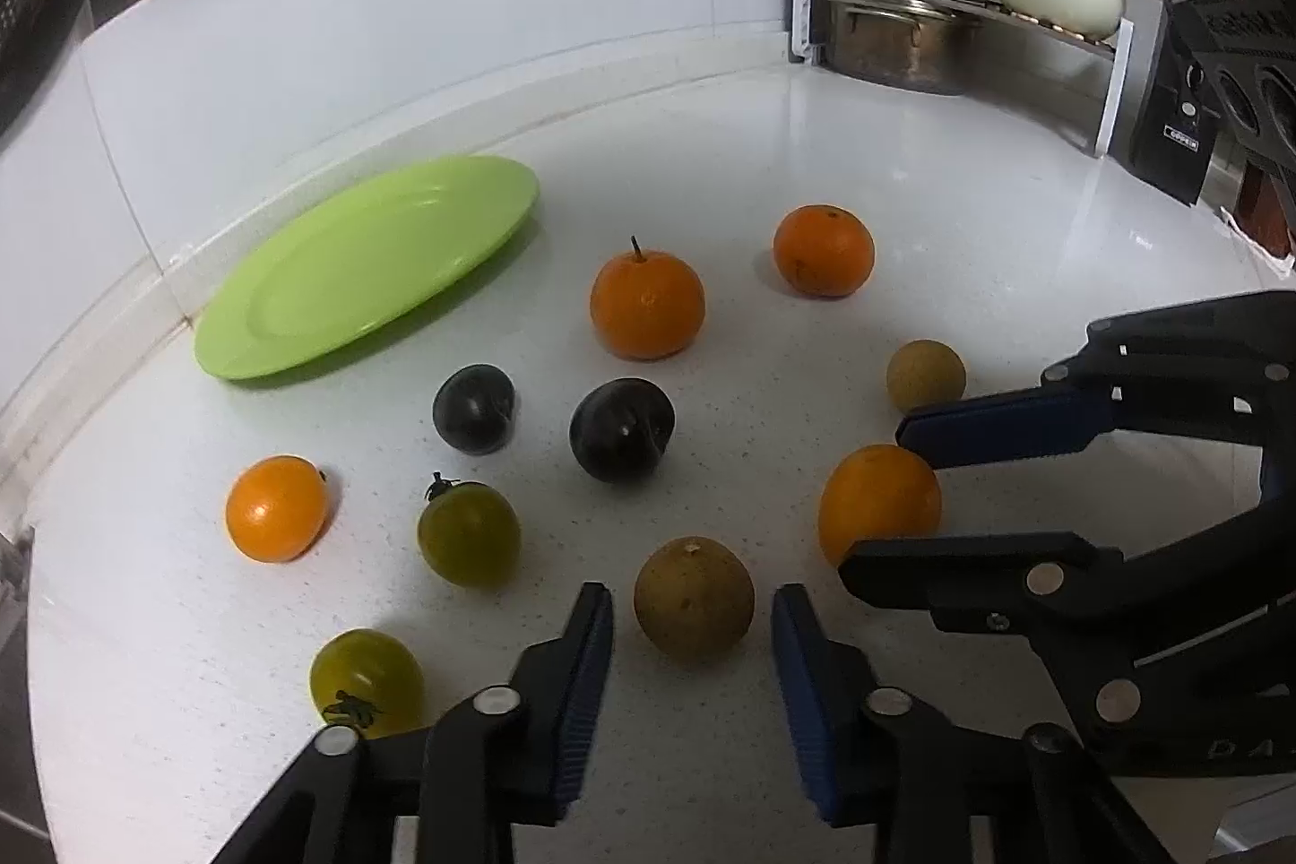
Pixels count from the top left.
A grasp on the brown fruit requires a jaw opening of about 3 cm.
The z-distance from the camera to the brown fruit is 11 cm.
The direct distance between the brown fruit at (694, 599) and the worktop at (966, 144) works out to 46 cm.
